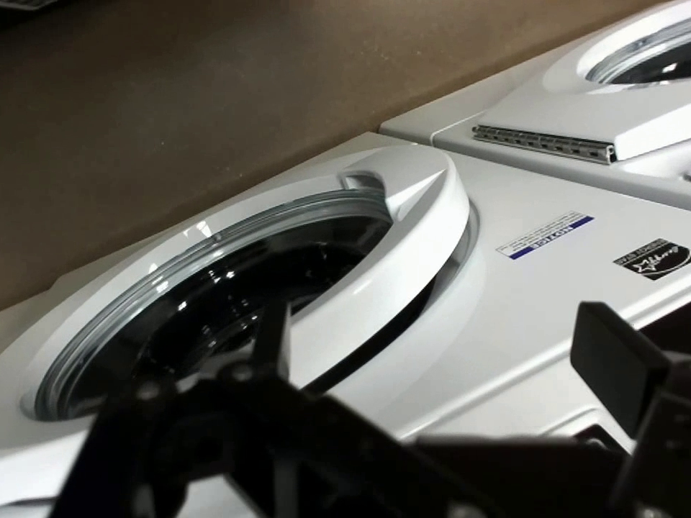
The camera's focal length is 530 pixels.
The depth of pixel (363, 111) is 104.8 cm.
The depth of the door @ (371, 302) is 37.0 cm.
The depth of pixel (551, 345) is 31.1 cm.
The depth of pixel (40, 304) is 88.6 cm.
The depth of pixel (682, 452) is 8.7 cm.
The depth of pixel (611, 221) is 40.3 cm.
